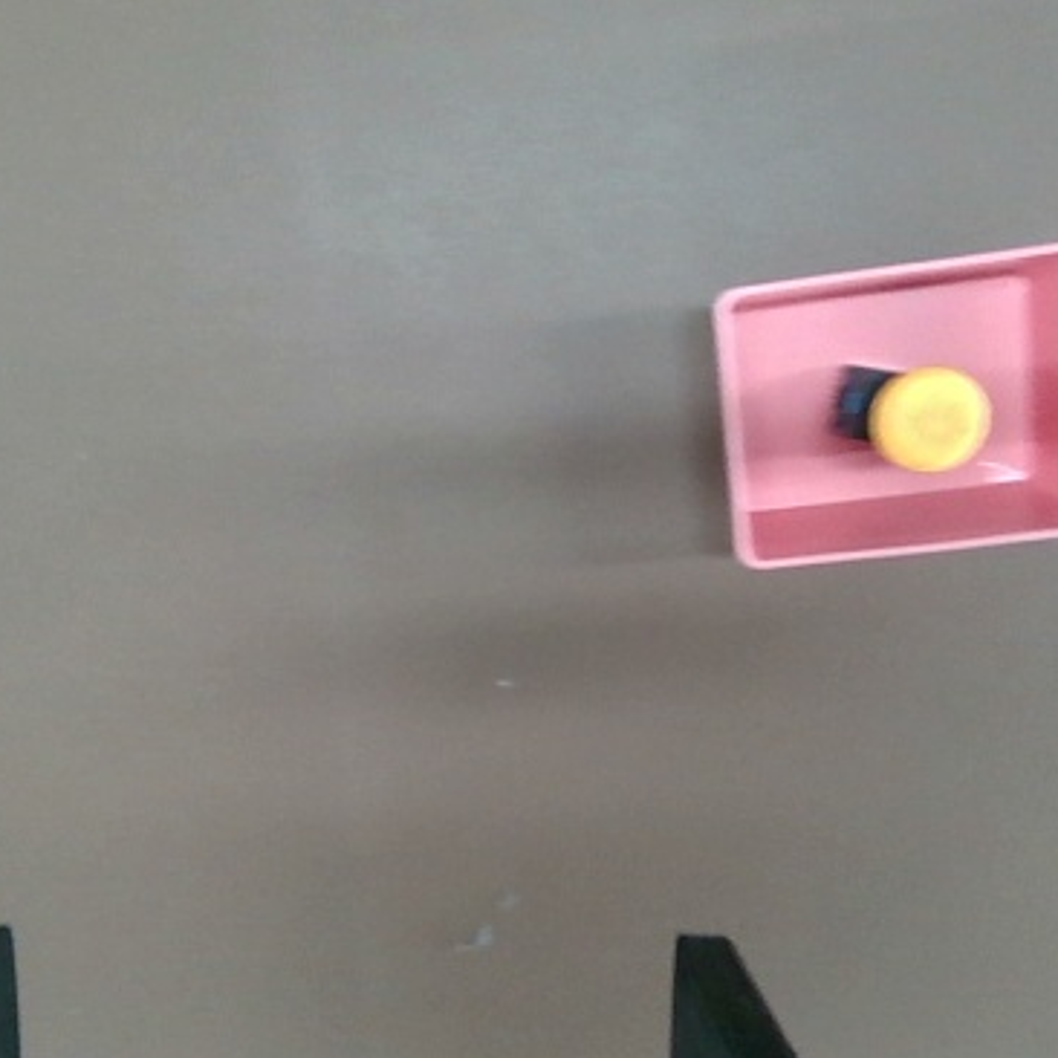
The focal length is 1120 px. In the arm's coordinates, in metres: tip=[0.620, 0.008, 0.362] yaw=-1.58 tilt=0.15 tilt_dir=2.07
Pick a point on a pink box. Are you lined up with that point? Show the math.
Pink box: at (1021, 319)
Spot straight below the gripper: (500, 536)
Offset right in the picture ~ 0.222 m
Offset up in the picture ~ 0.096 m
Picture right, in the arm's axes = (cos(yaw), sin(yaw)) = (cos(-1.58), sin(-1.58)) = (-0.009, -1.000)
Picture up, in the arm's axes = (-sin(yaw), cos(yaw)) = (1.000, -0.009)
Move = offset right * picture right + offset up * picture up = 0.222 * (-0.009, -1.000) + 0.096 * (1.000, -0.009) = (0.094, -0.223) m
Goal = tip + move = (0.620, 0.008) + (0.094, -0.223) = (0.714, -0.215) m
Length of the move = sqrt(0.094**2 + (-0.223)**2) = 0.242 m
Lined up (within 0.02 m)? 0.242 >= 0.02, so no
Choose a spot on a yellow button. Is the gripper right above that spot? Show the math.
Yellow button: at (932, 414)
Spot straight below the gripper: (500, 536)
Offset right in the picture ~ 0.162 m
Offset up in the picture ~ 0.061 m
Picture right, in the arm's axes = (cos(yaw), sin(yaw)) = (cos(-1.58), sin(-1.58)) = (-0.009, -1.000)
Picture up, in the arm's axes = (-sin(yaw), cos(yaw)) = (1.000, -0.009)
Move = offset right * picture right + offset up * picture up = 0.162 * (-0.009, -1.000) + 0.061 * (1.000, -0.009) = (0.060, -0.163) m
Goal = tip + move = (0.620, 0.008) + (0.060, -0.163) = (0.680, -0.155) m
Length of the move = sqrt(0.060**2 + (-0.163)**2) = 0.174 m
Lined up (within 0.02 m)? 0.174 >= 0.02, so no
